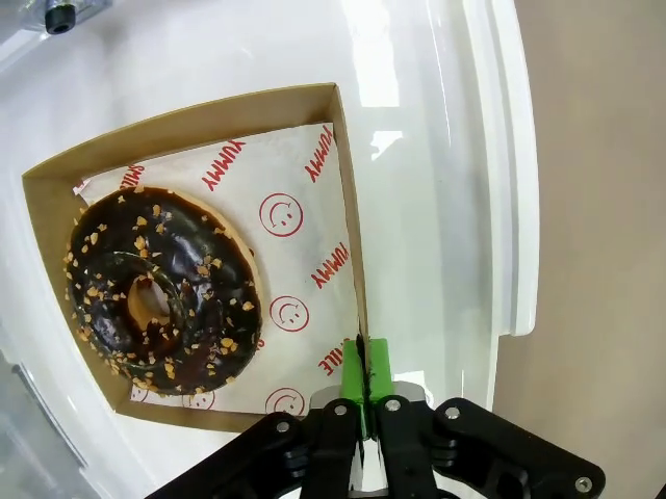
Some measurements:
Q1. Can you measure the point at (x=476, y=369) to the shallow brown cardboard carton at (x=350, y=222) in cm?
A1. 9.0 centimeters.

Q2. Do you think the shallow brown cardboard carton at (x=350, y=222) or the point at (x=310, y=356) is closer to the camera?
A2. The shallow brown cardboard carton at (x=350, y=222).

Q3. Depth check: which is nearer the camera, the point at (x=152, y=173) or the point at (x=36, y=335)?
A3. The point at (x=152, y=173).

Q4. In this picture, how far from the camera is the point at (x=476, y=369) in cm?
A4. 15.9 centimeters.

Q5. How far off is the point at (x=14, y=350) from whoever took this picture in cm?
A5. 18.5 centimeters.

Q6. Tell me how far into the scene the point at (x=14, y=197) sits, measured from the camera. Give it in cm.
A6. 15.8 centimeters.

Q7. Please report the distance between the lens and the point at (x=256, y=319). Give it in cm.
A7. 14.1 centimeters.

